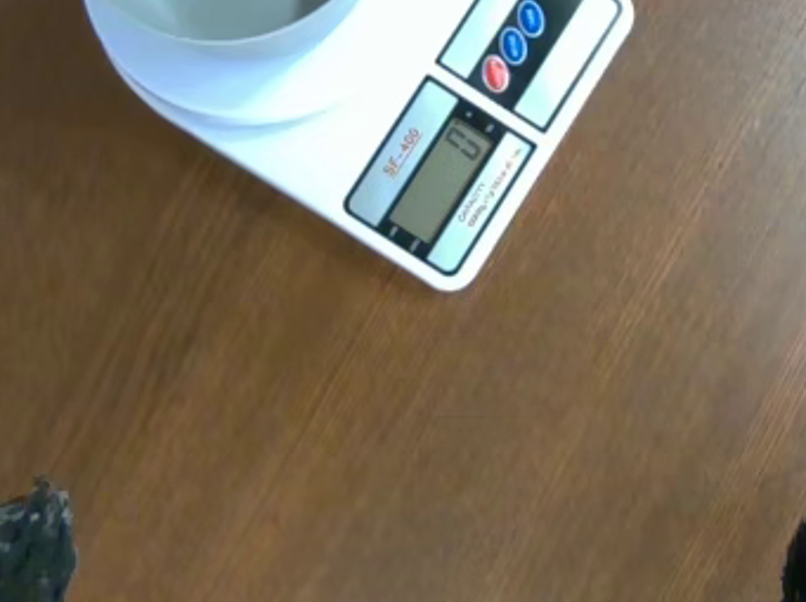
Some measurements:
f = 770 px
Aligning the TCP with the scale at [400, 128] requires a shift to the left.
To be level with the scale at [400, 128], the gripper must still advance 24.6 centimeters.
